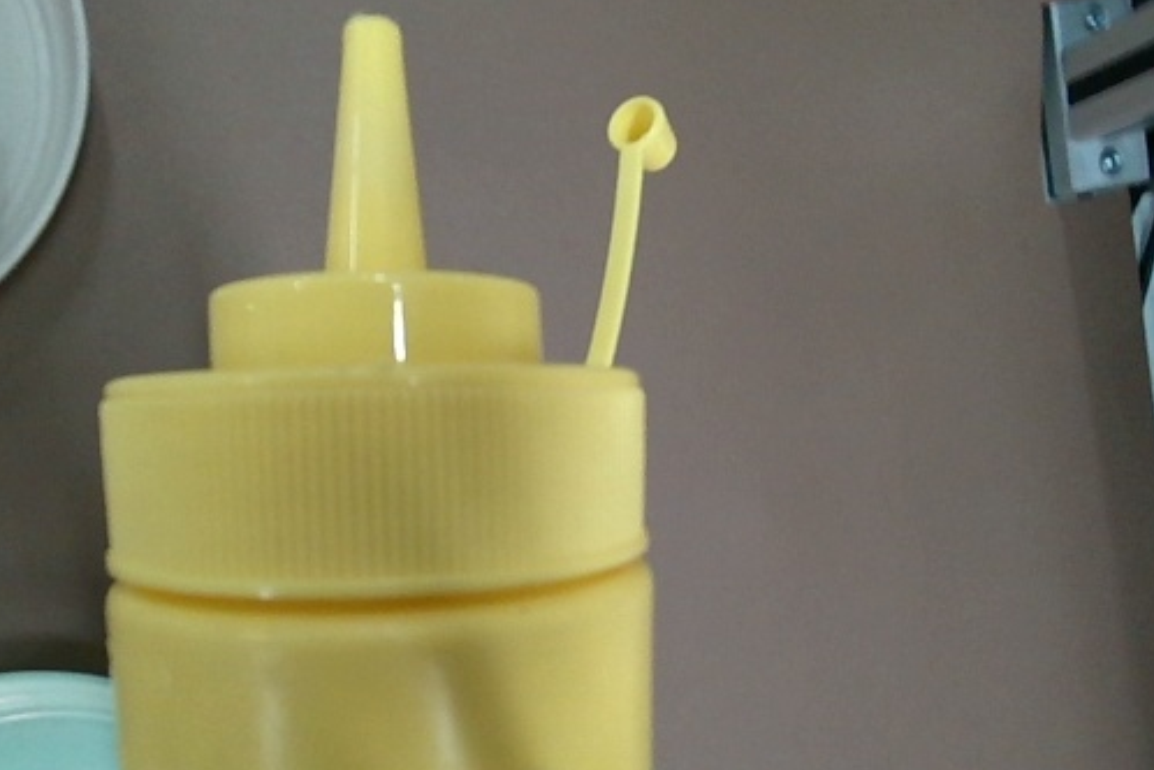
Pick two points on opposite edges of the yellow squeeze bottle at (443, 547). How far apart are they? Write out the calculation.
Actual size ≈ 4.7 cm
Edge pixels: (113, 538), (643, 553)
Apparent size = √((643 - 113)² + (553 - 538)²) = 530 px
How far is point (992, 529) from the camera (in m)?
0.395
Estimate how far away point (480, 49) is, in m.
0.332
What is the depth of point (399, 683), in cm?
6.7
